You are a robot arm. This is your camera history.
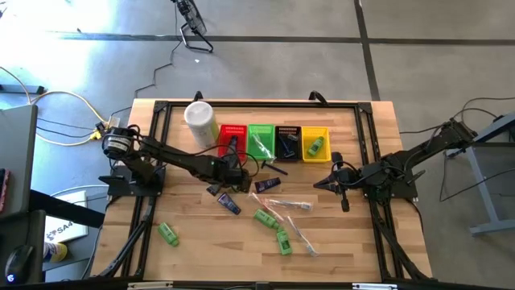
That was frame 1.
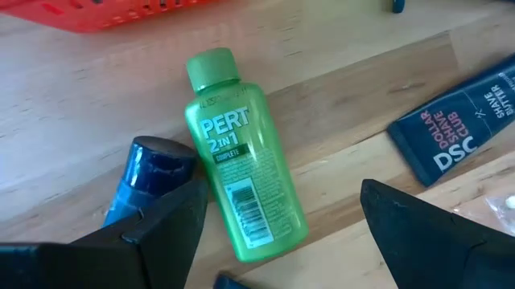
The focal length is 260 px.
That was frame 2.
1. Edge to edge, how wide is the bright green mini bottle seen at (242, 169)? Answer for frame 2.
35 millimeters
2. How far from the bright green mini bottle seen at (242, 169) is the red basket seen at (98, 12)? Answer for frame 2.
86 millimeters
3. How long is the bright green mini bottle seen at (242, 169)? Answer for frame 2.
94 millimeters
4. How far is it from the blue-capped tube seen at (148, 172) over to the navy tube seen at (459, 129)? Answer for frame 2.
163 millimeters
